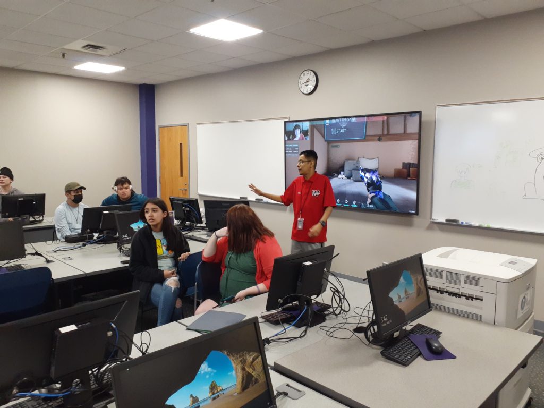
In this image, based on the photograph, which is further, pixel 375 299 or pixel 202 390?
pixel 375 299

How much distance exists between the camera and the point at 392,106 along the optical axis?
4.43m

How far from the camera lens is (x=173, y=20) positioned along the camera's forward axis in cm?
387

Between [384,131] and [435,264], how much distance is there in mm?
2393

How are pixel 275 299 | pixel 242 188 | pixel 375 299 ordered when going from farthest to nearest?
pixel 242 188, pixel 275 299, pixel 375 299

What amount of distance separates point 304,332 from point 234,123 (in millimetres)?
4565

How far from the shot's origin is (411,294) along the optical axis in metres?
2.06

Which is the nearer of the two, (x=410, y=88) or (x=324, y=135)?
(x=410, y=88)

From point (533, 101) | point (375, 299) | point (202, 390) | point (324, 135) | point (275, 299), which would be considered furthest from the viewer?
point (324, 135)

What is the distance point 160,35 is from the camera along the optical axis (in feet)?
14.3

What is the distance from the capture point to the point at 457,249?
8.68 ft

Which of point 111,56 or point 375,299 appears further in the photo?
point 111,56

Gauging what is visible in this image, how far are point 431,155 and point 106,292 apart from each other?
11.8ft

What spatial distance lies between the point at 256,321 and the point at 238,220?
1.46 m

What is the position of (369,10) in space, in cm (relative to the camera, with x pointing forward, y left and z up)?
(353, -85, 168)

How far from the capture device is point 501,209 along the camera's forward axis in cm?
373

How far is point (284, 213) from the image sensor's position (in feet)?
18.7

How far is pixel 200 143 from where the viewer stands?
686 centimetres

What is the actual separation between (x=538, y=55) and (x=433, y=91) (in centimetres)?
93

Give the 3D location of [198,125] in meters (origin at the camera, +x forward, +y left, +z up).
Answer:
(6.84, 1.23, 1.32)

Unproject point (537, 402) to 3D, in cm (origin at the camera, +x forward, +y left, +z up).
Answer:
(255, -167, -124)

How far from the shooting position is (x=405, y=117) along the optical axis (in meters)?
4.25

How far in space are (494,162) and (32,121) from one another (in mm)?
6543
